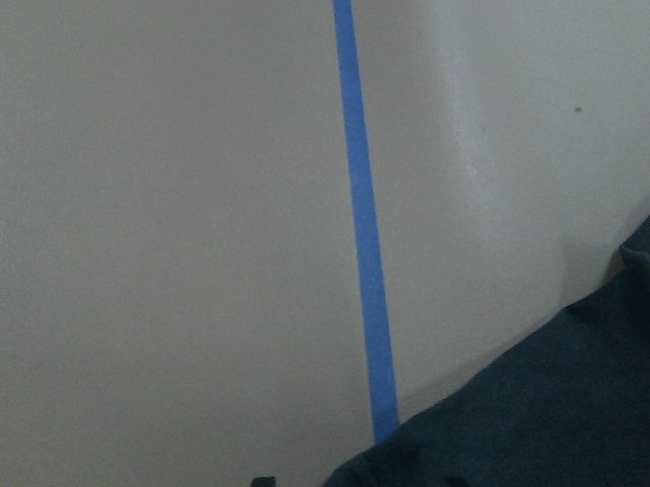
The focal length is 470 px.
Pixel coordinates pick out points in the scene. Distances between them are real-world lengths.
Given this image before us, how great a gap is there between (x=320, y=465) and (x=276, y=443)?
1.7 cm

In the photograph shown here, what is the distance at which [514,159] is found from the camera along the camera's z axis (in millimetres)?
229

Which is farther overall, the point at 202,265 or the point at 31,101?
the point at 31,101

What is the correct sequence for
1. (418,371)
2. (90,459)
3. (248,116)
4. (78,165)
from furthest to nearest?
(248,116) > (78,165) > (418,371) > (90,459)

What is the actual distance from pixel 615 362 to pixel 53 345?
21.6 cm

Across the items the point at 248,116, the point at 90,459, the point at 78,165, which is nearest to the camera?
the point at 90,459

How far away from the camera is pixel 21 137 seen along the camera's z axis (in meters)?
0.205

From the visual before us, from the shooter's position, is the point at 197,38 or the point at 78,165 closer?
the point at 78,165

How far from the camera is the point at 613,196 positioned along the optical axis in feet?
0.744

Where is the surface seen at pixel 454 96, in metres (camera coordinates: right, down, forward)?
(0.066, -0.077, 0.242)

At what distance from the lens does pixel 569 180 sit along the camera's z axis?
0.748ft

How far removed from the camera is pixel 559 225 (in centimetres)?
21.6

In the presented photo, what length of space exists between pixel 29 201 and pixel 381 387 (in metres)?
0.159

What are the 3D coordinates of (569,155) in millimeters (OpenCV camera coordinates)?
(121, -45, 234)

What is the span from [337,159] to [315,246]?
0.045 metres

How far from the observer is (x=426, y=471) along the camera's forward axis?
16.3 centimetres

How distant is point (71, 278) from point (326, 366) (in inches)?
4.07

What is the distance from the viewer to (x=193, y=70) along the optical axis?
0.231m

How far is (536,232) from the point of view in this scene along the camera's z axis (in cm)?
21.3

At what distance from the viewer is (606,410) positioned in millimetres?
180

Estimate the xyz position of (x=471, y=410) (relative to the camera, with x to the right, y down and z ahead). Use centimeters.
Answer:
(5.4, 6.1, 17.5)

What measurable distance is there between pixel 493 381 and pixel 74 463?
0.151m

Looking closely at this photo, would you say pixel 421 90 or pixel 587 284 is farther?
pixel 421 90
